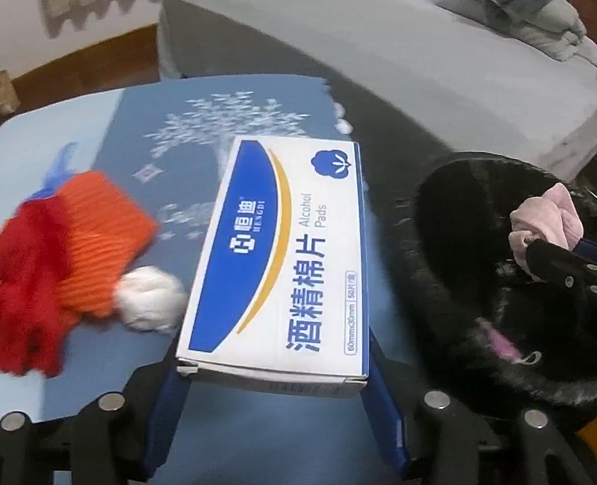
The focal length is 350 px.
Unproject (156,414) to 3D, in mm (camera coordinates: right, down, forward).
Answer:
(-34, 42, 73)

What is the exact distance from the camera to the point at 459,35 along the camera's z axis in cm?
96.1

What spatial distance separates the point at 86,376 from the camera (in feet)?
0.740

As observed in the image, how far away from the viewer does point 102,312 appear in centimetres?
22.3

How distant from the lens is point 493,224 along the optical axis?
0.426 metres

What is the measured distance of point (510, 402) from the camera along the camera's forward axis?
0.682 ft

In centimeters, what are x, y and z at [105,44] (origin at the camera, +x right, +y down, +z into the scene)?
(-115.8, -122.1, 166.1)

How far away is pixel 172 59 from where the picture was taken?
150.8cm

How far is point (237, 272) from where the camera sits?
0.108 metres

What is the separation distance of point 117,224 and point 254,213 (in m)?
0.196

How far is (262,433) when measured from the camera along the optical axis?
21.7 centimetres

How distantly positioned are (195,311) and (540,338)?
468mm

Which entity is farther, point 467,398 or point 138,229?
point 138,229

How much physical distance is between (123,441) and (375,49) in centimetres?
88.4

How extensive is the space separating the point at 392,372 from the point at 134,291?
198mm

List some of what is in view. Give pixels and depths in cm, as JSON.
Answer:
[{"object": "red glove", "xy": [15, 305], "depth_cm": 19.1}, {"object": "cloth", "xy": [546, 221], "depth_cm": 15.3}]

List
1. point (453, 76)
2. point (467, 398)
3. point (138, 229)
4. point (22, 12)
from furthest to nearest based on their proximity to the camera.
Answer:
point (22, 12) > point (453, 76) > point (138, 229) > point (467, 398)

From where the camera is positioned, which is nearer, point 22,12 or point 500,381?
point 500,381
